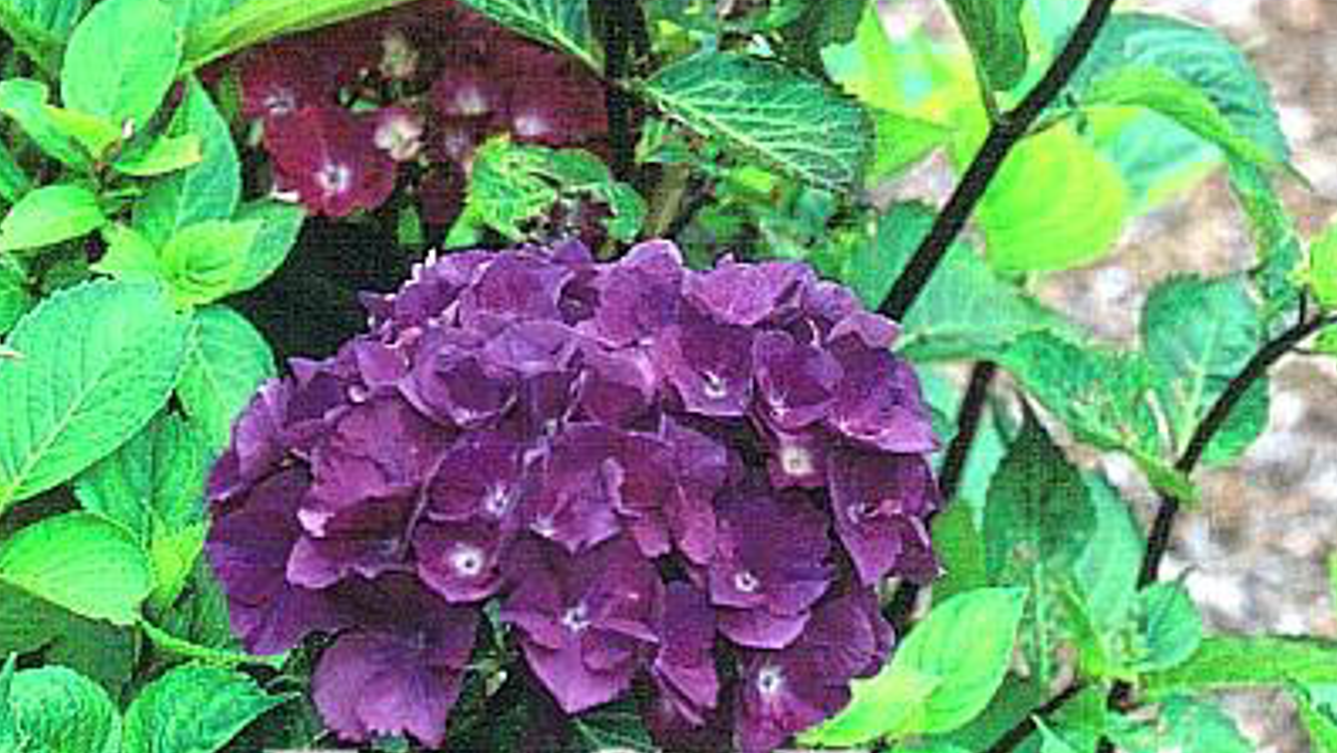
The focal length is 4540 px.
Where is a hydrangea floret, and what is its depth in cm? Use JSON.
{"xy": [589, 494], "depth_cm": 96.9}
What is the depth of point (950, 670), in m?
1.126
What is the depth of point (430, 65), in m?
1.224
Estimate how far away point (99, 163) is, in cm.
116.2
